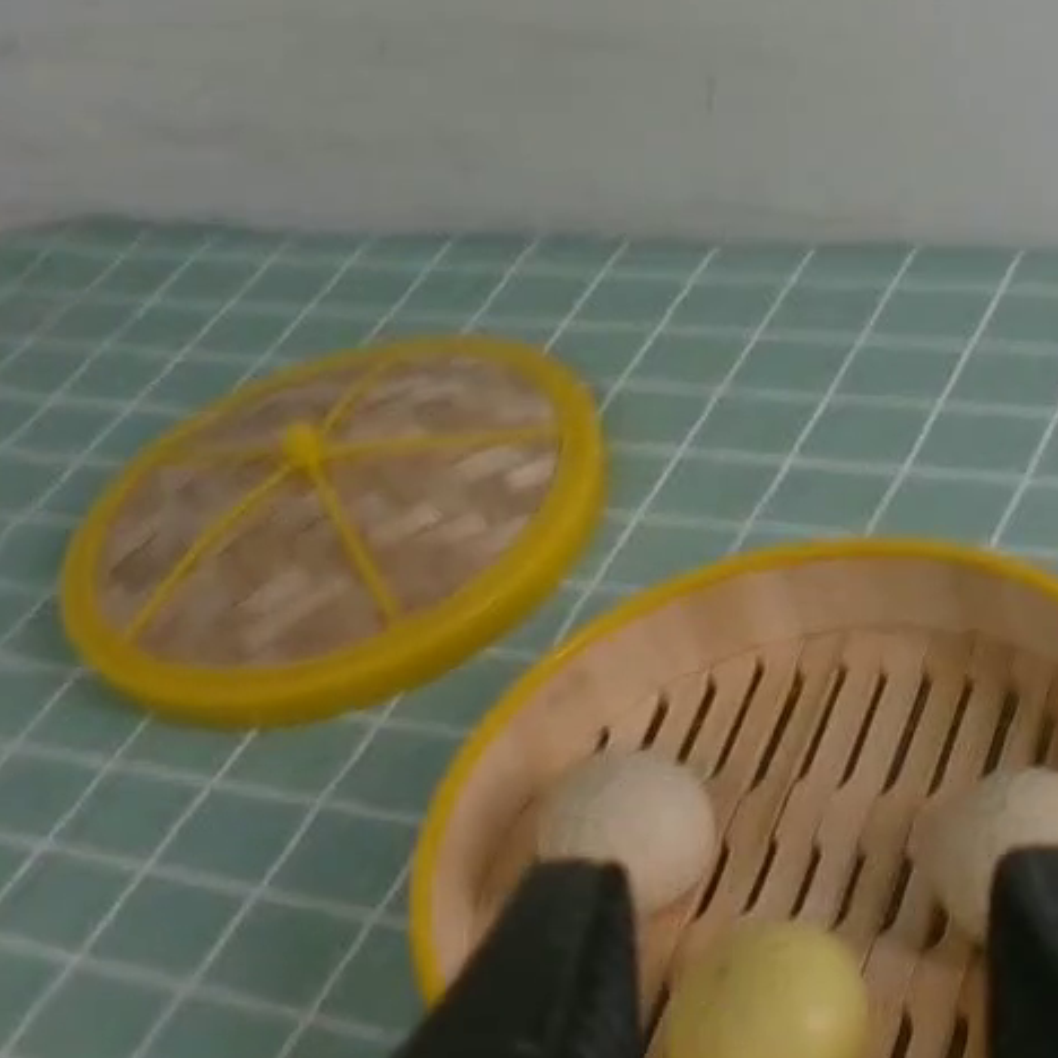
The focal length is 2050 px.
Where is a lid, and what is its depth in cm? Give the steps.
Position in the image: (344, 525)
Edge pixels: (66, 628), (598, 442)
Apparent span = √((598 − 66)² + (628 − 442)²) = 564 px
True span ≈ 22.0 cm
Depth = focal length × true span / apparent span = 2050 × 22.0 / 564 = 80.0 cm
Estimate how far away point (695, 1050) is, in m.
0.525
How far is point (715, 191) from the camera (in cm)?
92.5
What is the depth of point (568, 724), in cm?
64.6
